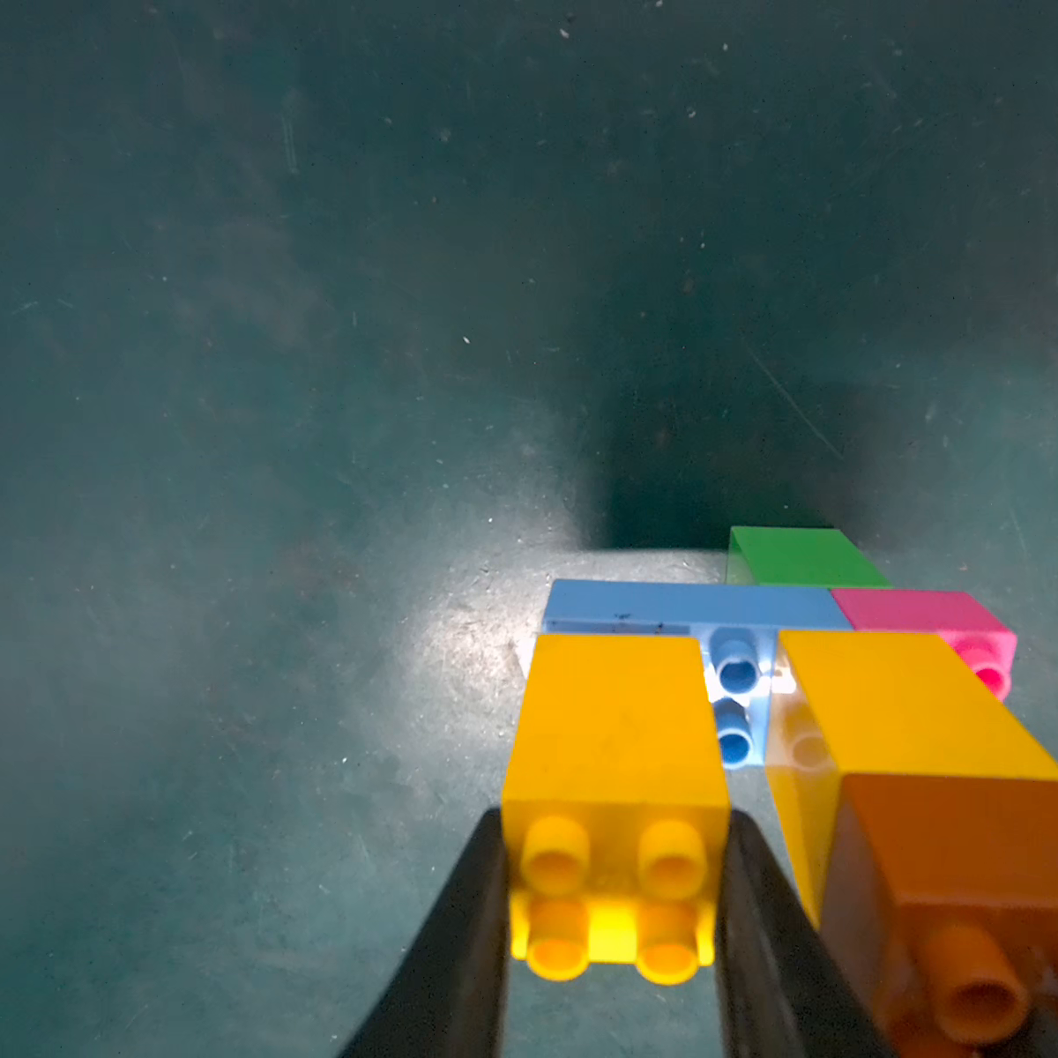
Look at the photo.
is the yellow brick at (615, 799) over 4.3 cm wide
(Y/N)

N

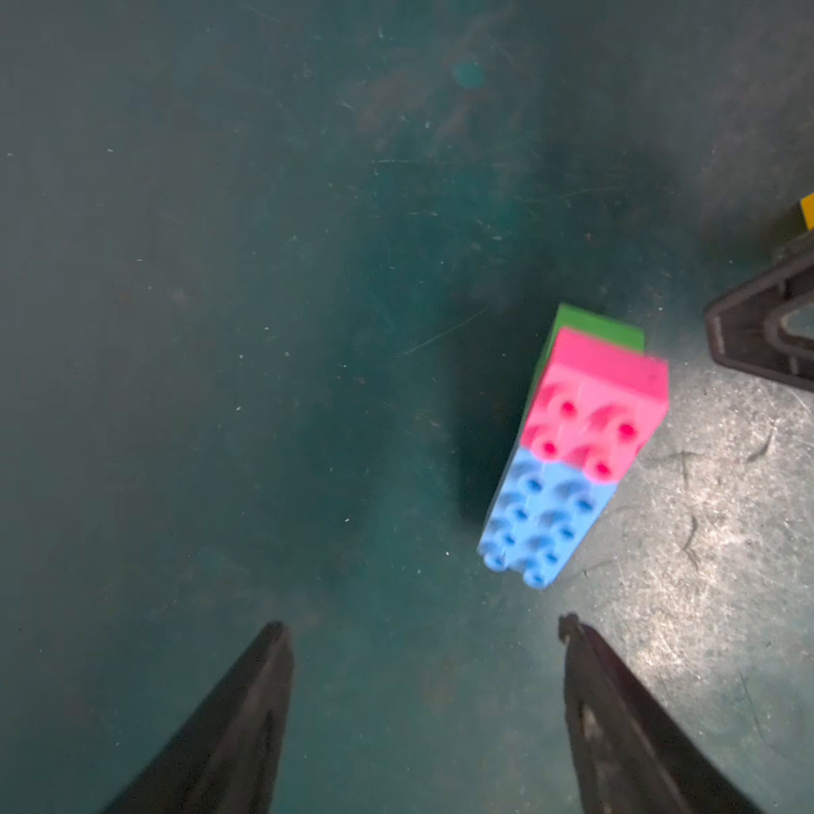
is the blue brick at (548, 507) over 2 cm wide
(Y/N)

Y

